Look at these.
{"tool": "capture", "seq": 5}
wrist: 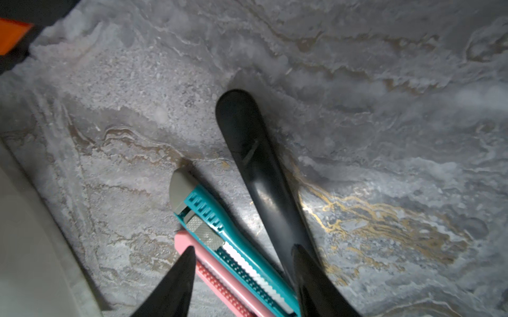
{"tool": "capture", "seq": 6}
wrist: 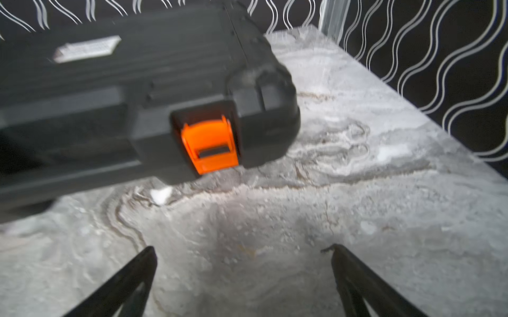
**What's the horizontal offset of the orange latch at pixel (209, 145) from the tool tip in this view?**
left: 3.0 cm

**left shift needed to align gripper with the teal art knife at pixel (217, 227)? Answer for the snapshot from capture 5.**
yes

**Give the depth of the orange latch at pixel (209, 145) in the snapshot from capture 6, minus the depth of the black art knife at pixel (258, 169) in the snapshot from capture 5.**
2.1 cm

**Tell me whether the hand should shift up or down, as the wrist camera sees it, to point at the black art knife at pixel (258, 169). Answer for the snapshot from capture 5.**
up

